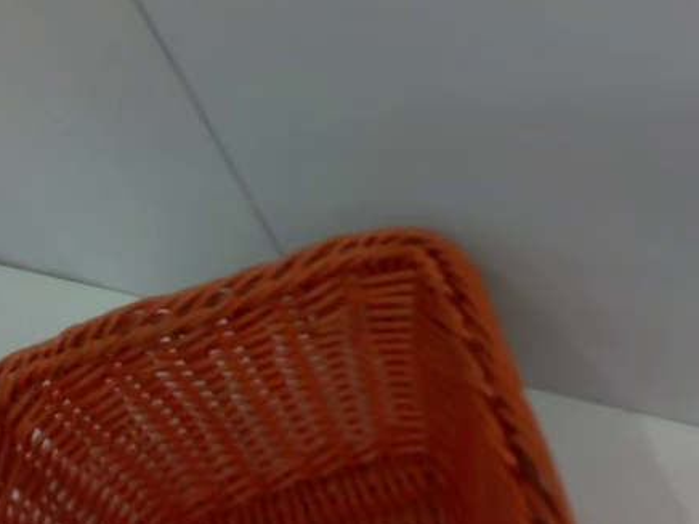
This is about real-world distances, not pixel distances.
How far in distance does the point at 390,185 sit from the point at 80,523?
200 millimetres

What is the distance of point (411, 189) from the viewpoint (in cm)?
34.1

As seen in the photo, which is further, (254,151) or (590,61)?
(254,151)

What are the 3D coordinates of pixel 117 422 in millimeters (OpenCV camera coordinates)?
(-98, 68, 405)

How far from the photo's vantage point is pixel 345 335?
1.243 feet

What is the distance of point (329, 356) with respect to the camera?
38.6 cm

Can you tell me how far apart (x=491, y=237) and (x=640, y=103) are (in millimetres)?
90

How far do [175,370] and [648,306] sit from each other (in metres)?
0.183

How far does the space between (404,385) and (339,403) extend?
0.030 metres

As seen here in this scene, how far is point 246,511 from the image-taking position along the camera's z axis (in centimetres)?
42.3

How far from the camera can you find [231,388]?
0.397 meters

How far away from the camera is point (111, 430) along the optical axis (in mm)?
407

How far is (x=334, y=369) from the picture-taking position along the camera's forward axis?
39.0 centimetres

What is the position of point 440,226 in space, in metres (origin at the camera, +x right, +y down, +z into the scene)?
(0.032, -0.013, 0.348)

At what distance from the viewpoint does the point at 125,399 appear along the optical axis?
1.311 feet

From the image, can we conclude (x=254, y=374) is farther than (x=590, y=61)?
Yes

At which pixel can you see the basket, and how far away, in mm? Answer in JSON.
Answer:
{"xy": [271, 439], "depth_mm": 413}
